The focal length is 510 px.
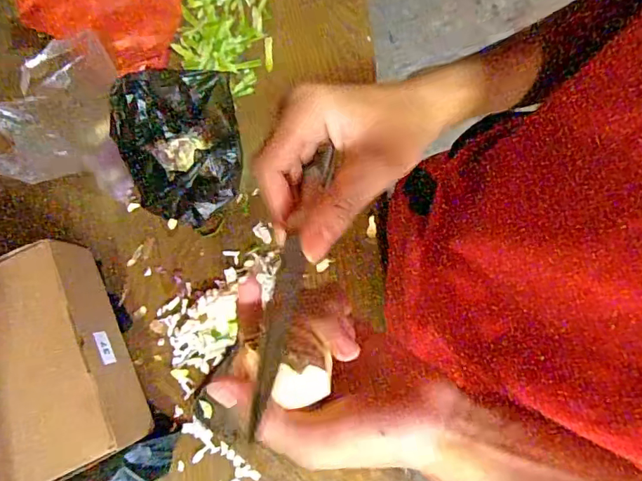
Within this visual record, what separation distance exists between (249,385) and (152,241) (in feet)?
1.648

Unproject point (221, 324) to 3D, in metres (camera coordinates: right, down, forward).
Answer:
(-0.131, 0.109, 0.662)

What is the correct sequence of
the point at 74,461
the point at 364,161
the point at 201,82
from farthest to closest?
the point at 201,82 → the point at 74,461 → the point at 364,161

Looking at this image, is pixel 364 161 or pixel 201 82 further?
pixel 201 82

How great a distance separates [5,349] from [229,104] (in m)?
0.393

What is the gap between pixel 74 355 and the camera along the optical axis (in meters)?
0.574

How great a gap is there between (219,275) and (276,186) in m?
0.443

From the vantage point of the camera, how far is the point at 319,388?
26.1 cm

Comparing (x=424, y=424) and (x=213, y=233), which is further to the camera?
(x=213, y=233)

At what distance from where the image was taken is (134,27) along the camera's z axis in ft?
2.234

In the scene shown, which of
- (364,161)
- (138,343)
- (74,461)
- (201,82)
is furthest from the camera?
(138,343)

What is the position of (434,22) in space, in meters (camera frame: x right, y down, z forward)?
(0.364, -0.703, 1.600)

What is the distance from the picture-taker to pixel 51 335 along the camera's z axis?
0.577m

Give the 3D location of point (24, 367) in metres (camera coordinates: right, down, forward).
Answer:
(-0.337, 0.144, 0.574)

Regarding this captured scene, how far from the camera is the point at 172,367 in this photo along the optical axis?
26.25 inches

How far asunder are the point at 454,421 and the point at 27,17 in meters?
0.705

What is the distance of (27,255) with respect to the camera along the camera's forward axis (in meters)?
0.588

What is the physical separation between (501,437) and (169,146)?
576mm

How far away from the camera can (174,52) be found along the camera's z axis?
754mm

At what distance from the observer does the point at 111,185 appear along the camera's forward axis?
696 millimetres

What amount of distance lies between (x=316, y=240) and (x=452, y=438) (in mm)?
124

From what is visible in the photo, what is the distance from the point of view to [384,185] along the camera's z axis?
0.869 ft

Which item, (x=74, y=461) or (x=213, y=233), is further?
(x=213, y=233)
